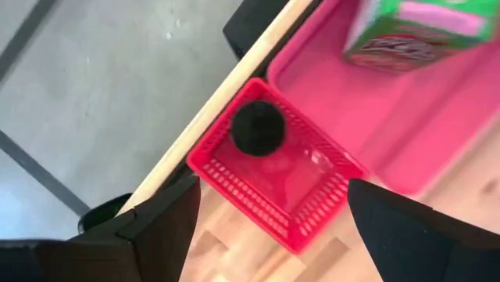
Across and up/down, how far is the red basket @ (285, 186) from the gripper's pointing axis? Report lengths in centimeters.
3.0 to the right, 10.1 down
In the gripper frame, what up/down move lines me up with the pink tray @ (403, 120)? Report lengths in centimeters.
2.0 down
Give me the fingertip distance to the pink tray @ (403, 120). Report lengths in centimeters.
25.5
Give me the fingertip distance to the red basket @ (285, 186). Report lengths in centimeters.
20.6
